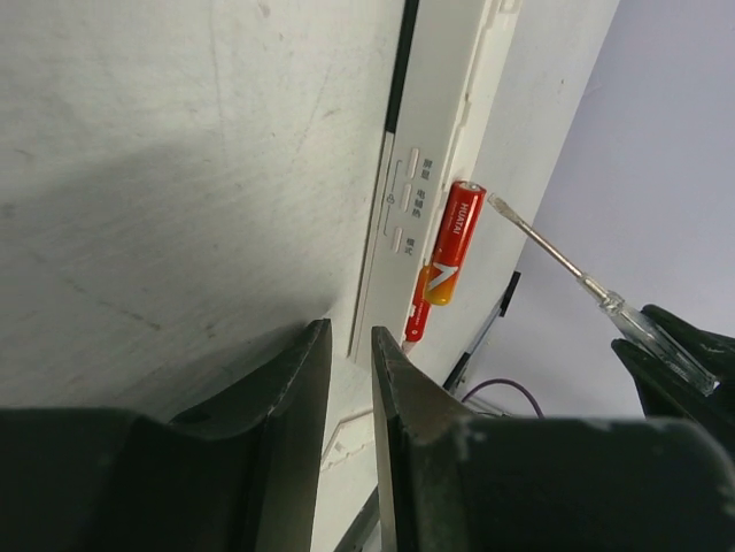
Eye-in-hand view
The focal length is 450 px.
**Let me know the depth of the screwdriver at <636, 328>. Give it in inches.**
7.0in

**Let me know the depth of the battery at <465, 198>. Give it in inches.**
5.5in

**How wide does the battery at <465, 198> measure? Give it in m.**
0.011m

